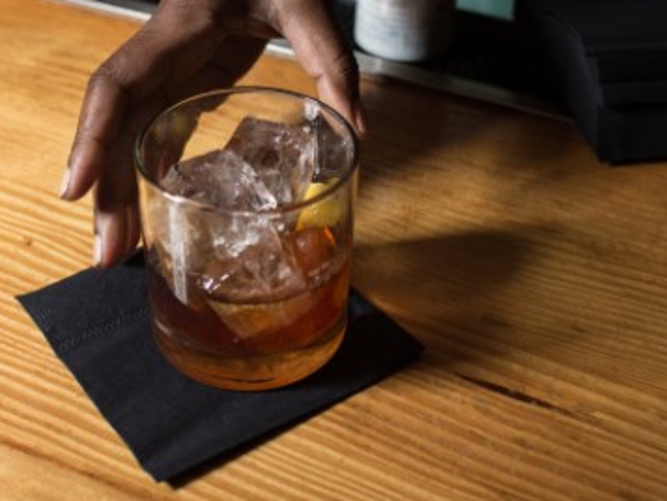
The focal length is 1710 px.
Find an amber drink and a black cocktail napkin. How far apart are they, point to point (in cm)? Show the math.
Amber drink: at (249, 234), depth ≈ 64.7 cm
Black cocktail napkin: at (178, 400), depth ≈ 67.9 cm
Offset in the image plane ≈ 7.3 cm
Depth offset = 67.9 - 64.7 = 3.2 cm
Straight-line distance = √(offset in the image plane² + depth offset²) = √(7.3² + 3.2²) = 8.0 cm
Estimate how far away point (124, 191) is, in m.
0.720
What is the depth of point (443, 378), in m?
0.693
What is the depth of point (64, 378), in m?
0.691
